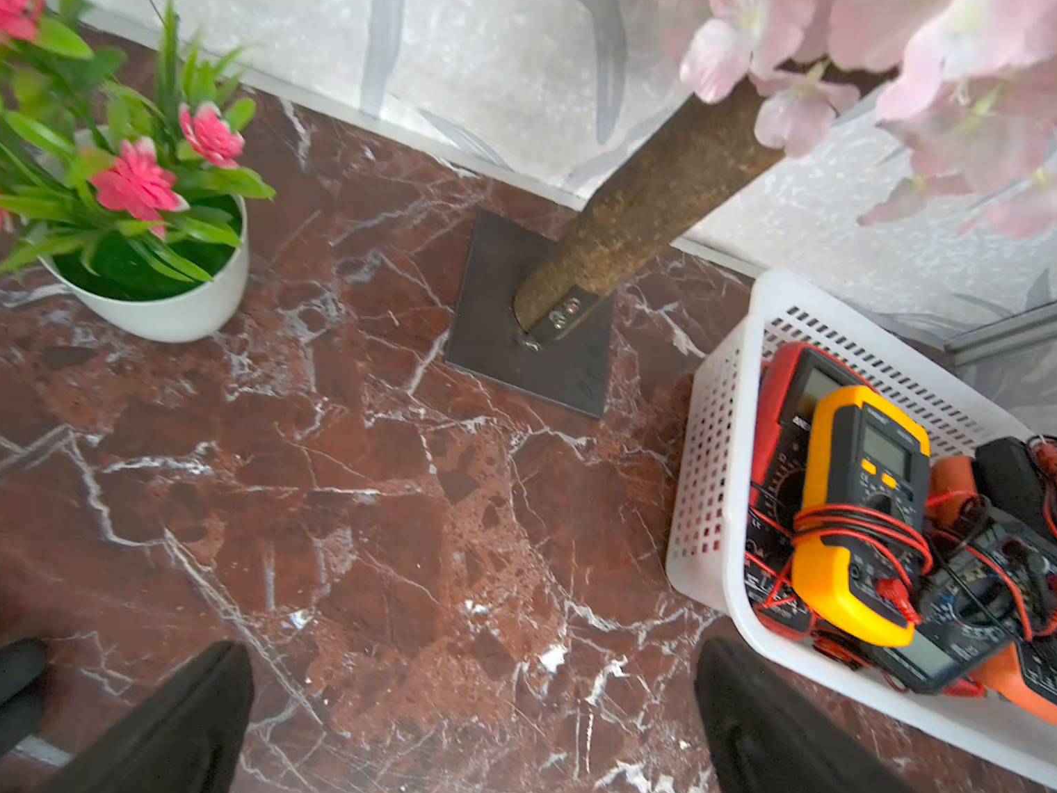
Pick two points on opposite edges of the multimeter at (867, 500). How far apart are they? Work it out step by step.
True size ≈ 14.4 cm
Edge pixels: (847, 633), (884, 399)
Apparent size = √((884 − 847)² + (633 − 399)²) = 237 px
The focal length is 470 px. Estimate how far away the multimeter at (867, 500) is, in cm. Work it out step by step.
Distance = focal length × true size / apparent size = 470 × 14.4 / 237 = 28.6 cm
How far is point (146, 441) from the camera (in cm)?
28.3
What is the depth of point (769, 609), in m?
0.312
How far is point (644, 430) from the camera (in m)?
0.409
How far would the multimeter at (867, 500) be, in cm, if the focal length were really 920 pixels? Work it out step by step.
Distance = focal length × true size / apparent size = 920 × 14.4 / 237 = 55.9 cm
